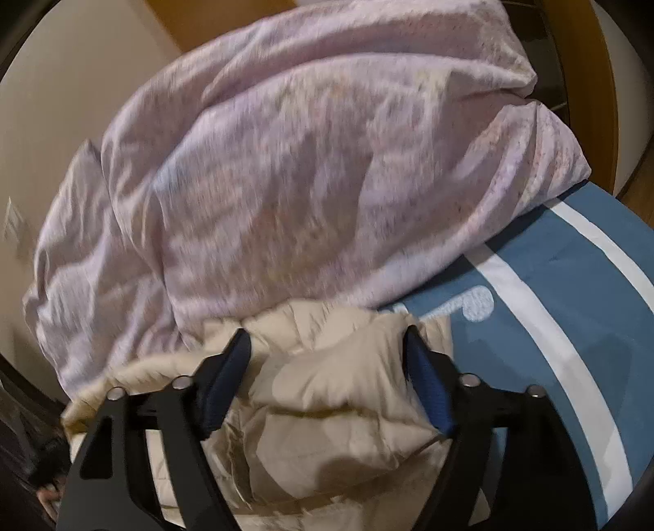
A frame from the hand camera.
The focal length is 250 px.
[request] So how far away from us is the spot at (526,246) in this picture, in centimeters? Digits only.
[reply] 19.1
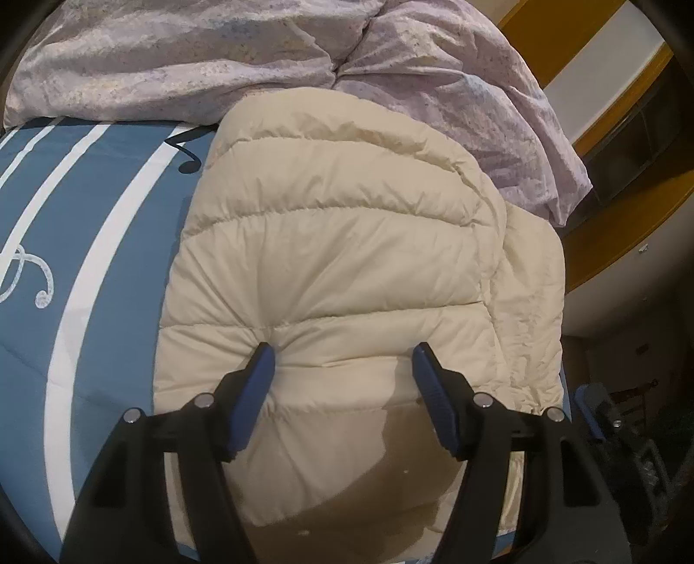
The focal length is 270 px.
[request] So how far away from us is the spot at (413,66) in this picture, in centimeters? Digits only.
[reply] 23.5
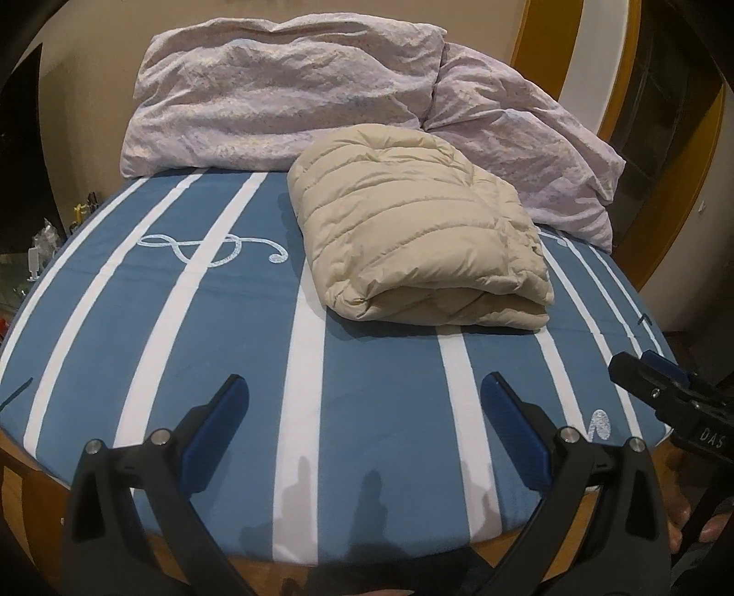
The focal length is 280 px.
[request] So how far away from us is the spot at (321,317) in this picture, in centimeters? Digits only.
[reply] 25.3
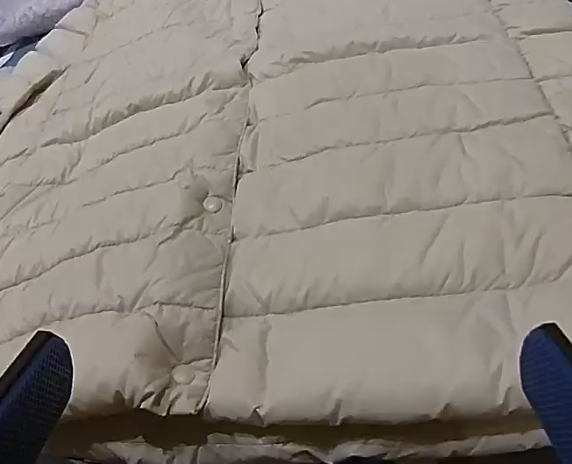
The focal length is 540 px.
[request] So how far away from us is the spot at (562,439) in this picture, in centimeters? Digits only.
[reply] 8.9
